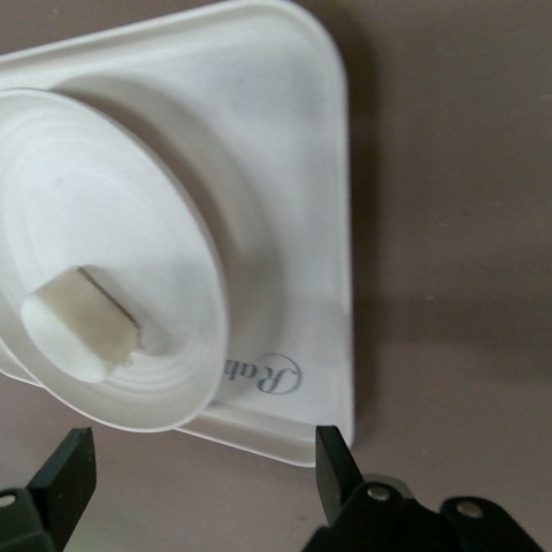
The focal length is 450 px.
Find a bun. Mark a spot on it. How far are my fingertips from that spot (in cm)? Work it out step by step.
Where the fingertips would meet: pixel (204, 439), depth ≈ 16.4 cm
Bun: pixel (83, 324), depth ≈ 24.4 cm
Ahead = object depth - fingertip depth = 24.4 - 16.4 = 8.0 cm
Right of the fingertips ≈ -7.2 cm
Down from the fingertips ≈ -3.4 cm
Distance = √(ahead² + right² + down²) = √(8.0² + (-7.2)² + (-3.4)²) = 11.3 cm
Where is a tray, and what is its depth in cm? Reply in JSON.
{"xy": [289, 138], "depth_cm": 17.9}
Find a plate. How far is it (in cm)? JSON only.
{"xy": [47, 184], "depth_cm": 25.3}
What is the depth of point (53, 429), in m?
0.39
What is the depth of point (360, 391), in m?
0.22
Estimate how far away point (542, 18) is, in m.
0.13
